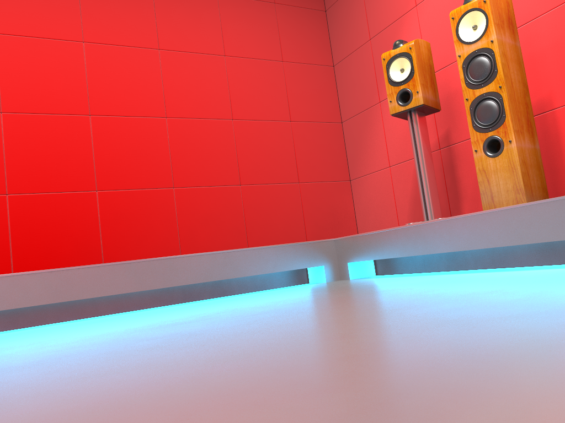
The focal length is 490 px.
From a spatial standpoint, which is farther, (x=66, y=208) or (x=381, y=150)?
(x=381, y=150)

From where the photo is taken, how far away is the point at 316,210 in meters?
3.88

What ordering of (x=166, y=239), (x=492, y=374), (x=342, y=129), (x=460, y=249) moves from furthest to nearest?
(x=342, y=129) → (x=166, y=239) → (x=460, y=249) → (x=492, y=374)

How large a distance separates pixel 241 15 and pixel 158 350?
3339 mm

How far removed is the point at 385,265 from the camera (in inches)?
113

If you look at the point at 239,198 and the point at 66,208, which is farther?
the point at 239,198

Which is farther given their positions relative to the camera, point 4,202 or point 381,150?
point 381,150

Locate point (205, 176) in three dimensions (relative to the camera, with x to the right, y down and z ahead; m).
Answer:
(-0.55, -0.25, 3.48)

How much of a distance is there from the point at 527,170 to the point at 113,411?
2.08 m

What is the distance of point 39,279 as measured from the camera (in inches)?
85.7

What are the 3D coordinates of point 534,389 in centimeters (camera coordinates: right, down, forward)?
(24, 17, 46)

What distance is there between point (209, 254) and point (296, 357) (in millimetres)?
1853

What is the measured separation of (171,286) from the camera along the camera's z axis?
8.03ft

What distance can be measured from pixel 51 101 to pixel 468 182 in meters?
2.65

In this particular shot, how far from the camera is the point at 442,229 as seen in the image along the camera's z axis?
7.21 feet

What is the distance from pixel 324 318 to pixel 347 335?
291 millimetres

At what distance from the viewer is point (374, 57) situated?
3.71 m

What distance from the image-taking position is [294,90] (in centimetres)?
395

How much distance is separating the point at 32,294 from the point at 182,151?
1.55 meters

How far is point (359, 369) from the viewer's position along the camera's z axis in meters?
0.63

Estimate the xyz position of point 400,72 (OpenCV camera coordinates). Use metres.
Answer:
(0.66, -0.78, 2.74)

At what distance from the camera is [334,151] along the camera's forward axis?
4.05 meters

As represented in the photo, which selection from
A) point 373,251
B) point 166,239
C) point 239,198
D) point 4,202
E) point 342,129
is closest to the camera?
point 373,251
